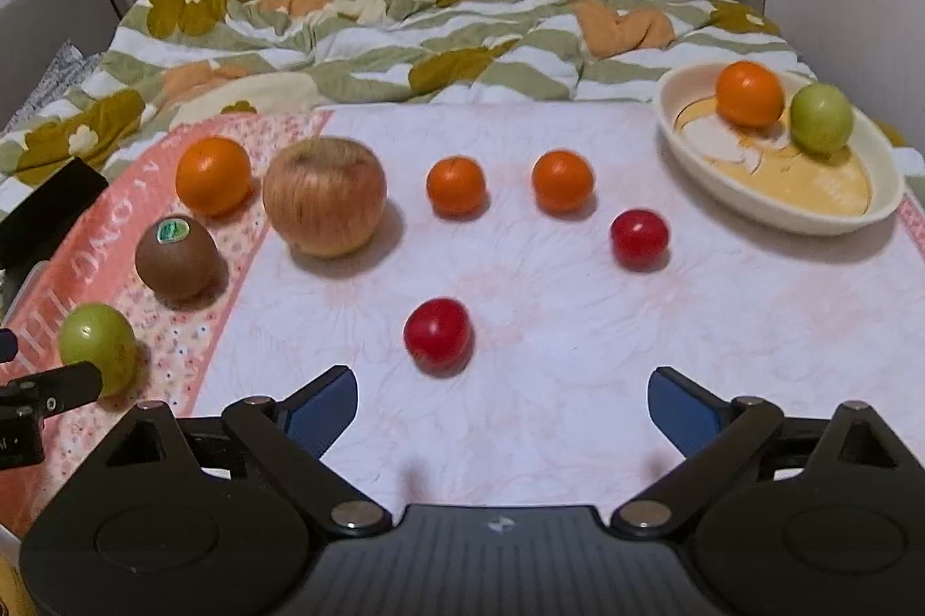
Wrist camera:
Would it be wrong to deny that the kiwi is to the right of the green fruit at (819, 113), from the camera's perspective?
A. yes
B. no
B. no
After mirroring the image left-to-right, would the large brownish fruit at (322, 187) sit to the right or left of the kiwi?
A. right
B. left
B. left
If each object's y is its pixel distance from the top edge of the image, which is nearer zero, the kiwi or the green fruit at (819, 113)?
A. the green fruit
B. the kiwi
A. the green fruit
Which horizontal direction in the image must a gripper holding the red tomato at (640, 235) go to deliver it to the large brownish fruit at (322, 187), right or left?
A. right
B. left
B. left
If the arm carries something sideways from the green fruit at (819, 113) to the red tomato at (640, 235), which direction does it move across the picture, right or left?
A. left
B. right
A. left
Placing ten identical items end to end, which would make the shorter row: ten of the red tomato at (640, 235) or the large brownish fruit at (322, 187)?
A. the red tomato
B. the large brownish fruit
A. the red tomato
